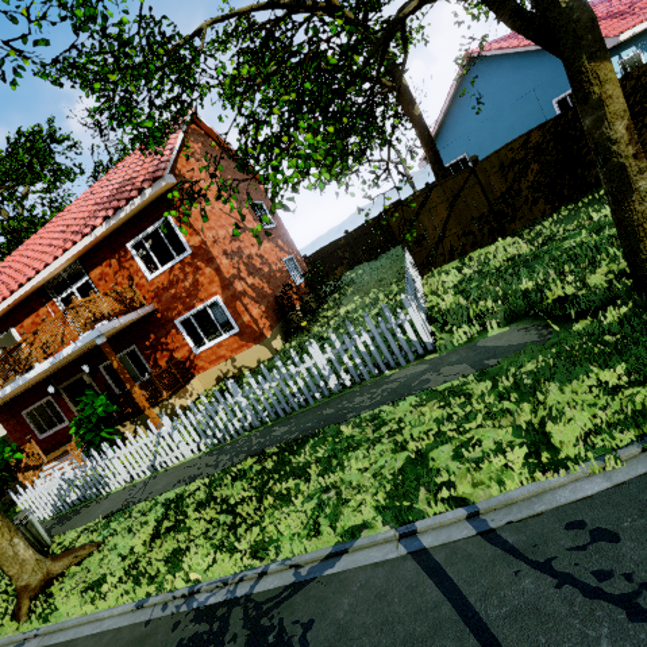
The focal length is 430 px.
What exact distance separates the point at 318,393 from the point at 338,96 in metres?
5.25

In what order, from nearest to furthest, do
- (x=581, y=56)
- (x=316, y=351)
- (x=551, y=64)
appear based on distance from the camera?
1. (x=581, y=56)
2. (x=316, y=351)
3. (x=551, y=64)

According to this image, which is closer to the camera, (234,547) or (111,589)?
(234,547)

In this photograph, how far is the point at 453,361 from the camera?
7.36 metres

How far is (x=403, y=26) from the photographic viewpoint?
28.9 ft

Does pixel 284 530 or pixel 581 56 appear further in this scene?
pixel 581 56

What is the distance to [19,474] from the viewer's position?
46.5 ft

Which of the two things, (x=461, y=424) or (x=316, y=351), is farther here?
(x=316, y=351)

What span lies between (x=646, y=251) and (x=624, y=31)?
1825 cm

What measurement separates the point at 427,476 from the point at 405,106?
596 inches

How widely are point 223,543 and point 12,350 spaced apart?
11.3 metres

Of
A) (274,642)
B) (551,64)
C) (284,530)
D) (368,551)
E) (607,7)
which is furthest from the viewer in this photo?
(607,7)

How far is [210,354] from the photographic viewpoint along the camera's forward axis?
15.0m

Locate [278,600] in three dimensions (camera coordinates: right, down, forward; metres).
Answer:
(-0.46, 2.80, 4.19)

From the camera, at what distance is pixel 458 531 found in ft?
13.0

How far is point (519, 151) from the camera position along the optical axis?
13.3 m

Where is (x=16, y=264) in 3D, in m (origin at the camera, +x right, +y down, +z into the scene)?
(-13.29, -2.56, 17.82)

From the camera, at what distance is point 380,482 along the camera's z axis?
5.00 metres

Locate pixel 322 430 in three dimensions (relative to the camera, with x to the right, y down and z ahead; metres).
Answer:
(-0.04, 1.83, 7.27)

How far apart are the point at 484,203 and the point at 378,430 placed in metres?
9.98

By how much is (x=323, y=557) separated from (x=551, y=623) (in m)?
2.26

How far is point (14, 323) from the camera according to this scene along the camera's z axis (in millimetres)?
16119

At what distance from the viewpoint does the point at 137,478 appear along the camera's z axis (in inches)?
401
